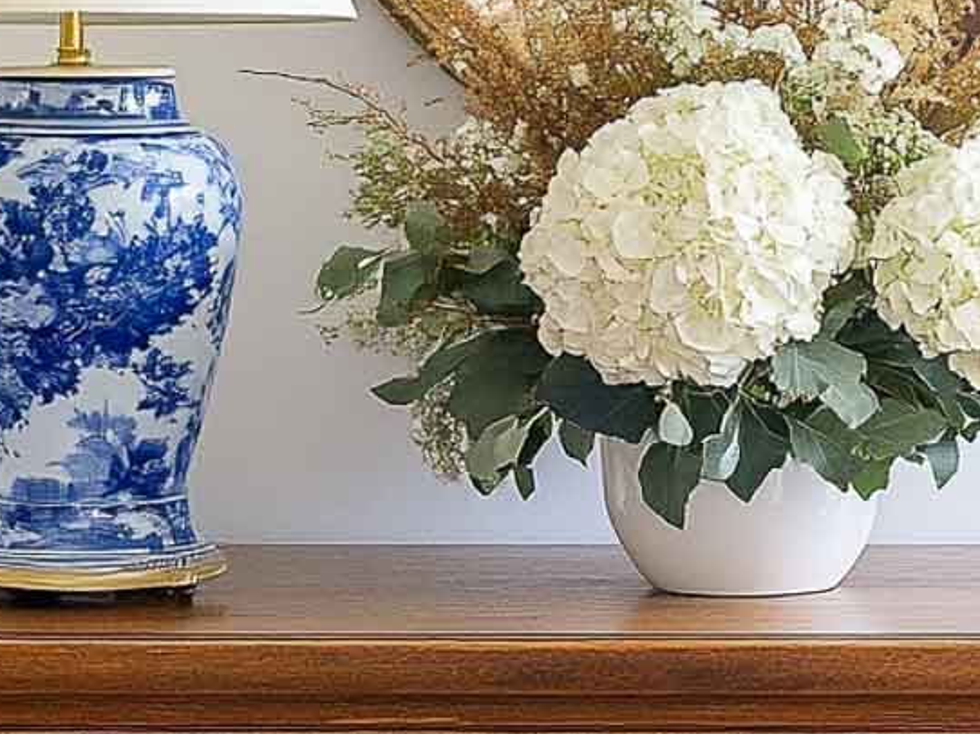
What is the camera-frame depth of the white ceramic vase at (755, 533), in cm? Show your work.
Edge pixels: (601, 494), (873, 531)
Actual span parallel to the image plane ~ 17.7 cm
Span in the image = sqrt((873 - 601)**2 + (531 - 494)**2) = 275 px
Focal length ~ 2590 px
Distance from the camera = focal length * actual span / span in the image = 2590 * 17.7 / 275 = 166.7 cm
